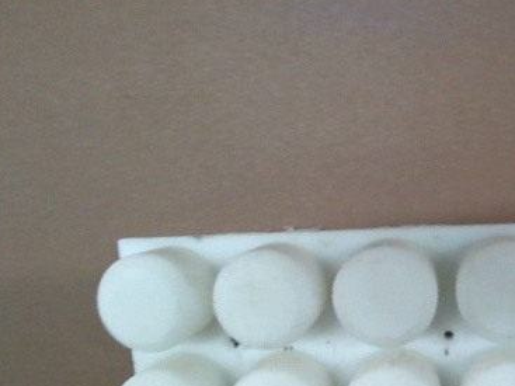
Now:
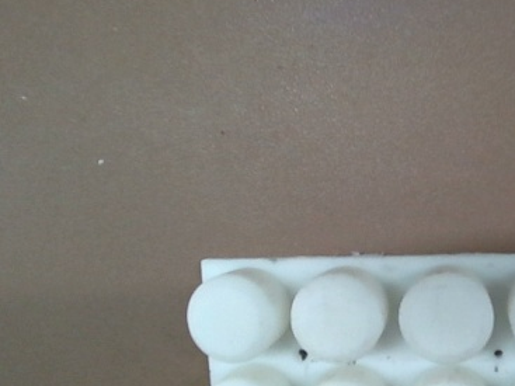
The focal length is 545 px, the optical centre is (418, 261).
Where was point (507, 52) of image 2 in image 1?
[452, 2]
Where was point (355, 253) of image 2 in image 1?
[289, 228]
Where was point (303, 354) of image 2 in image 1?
[234, 340]
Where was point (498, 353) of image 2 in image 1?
[449, 334]
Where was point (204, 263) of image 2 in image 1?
[121, 242]
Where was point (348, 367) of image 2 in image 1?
[284, 353]
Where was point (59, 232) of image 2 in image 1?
out of view
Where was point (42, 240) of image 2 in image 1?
out of view
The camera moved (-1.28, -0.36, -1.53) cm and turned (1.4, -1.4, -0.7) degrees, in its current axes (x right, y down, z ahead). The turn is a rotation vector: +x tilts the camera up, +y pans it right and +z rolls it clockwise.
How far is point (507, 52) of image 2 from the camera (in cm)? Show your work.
Match in image 1: (452, 2)
Lens distortion: small
With the camera's turn undone = (452, 2) rotated by (-1.4, 1.4, 0.7) degrees = (468, 18)
Disparity in x = 468 - 507 = -39 px
Pixels from centre = 468 - 418 = 50 px
Depth = (focal length · move right - pixels from centre · move ahead) / disparity = (545 · (-1.28) - 50 · (-1.53)) / (-39) = (-697.6 - (-76.5)) / (-39) = -621.1 / (-39) = 15.9 cm
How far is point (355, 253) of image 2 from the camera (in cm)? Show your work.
Match in image 1: (289, 228)
Lens distortion: small
With the camera's turn undone = (289, 228) rotated by (-1.4, 1.4, 0.7) degrees = (303, 240)
Disparity in x = 303 - 355 = -52 px
Pixels from centre = 303 - 418 = -115 px
Depth = (focal length · move right - pixels from centre · move ahead) / disparity = (545 · (-1.28) - (-115) · (-1.53)) / (-52) = (-697.6 - 175.95) / (-52) = -873.55 / (-52) = 16.8 cm
